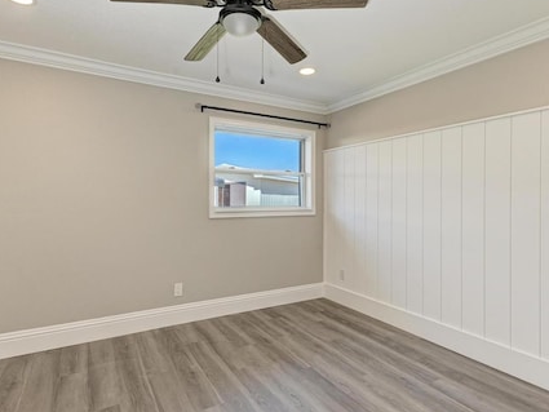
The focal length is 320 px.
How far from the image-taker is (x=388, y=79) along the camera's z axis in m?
3.39

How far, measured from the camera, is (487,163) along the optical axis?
106 inches

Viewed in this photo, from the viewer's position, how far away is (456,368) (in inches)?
103

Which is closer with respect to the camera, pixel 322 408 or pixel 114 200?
pixel 322 408

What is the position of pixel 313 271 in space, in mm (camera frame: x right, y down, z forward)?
(504, 865, 4323)

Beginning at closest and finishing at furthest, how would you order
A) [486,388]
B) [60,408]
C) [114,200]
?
[60,408] → [486,388] → [114,200]

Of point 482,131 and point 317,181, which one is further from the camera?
point 317,181

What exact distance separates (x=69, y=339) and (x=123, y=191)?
1405 mm

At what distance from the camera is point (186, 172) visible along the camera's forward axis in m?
3.40

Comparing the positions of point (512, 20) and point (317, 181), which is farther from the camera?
point (317, 181)

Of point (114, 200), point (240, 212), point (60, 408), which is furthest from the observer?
point (240, 212)

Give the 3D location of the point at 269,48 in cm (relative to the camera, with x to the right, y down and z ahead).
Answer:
(-5, -132, 262)

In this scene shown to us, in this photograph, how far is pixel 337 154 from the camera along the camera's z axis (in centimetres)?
417

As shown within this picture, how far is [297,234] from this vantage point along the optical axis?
4.18 metres

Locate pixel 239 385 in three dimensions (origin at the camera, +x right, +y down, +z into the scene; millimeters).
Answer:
(-255, 1274, 2322)

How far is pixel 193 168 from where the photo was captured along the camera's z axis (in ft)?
11.3

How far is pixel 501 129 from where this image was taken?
2593 millimetres

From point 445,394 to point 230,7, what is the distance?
273 cm

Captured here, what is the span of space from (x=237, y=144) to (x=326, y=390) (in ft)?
8.75

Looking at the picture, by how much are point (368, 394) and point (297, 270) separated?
79.5 inches

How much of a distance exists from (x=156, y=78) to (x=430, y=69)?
2673 mm

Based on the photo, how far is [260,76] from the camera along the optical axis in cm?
327

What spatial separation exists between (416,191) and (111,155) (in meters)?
3.02
